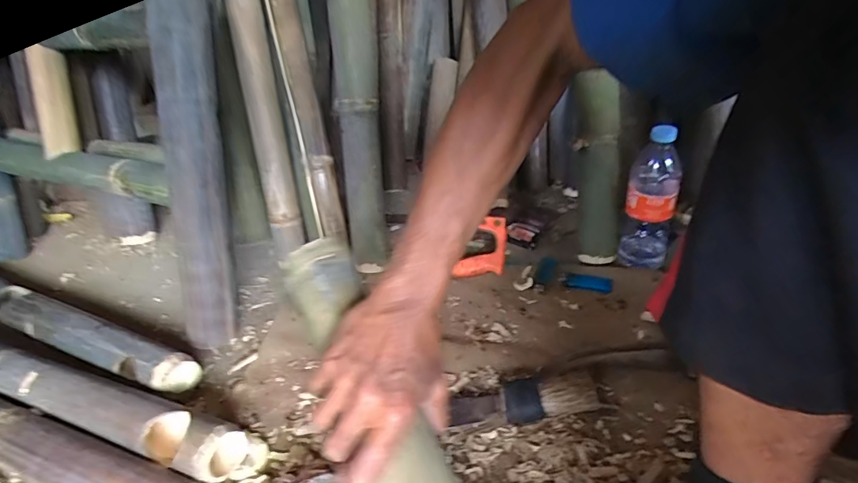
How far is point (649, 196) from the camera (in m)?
0.672
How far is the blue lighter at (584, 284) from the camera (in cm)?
73.7
